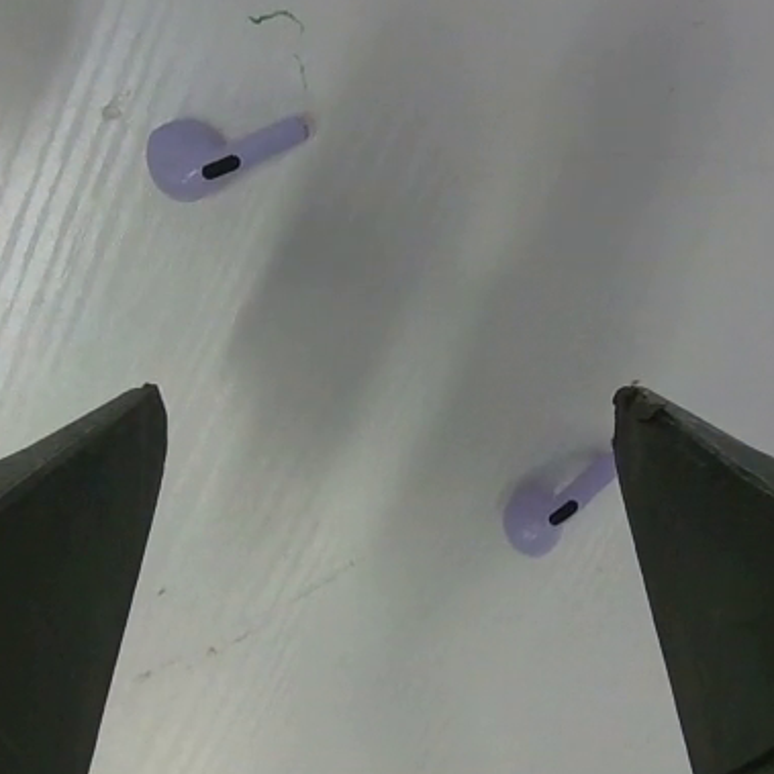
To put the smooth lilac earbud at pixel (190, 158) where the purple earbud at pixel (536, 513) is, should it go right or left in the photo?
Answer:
right
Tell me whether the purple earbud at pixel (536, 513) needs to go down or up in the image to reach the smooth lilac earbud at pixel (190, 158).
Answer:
up
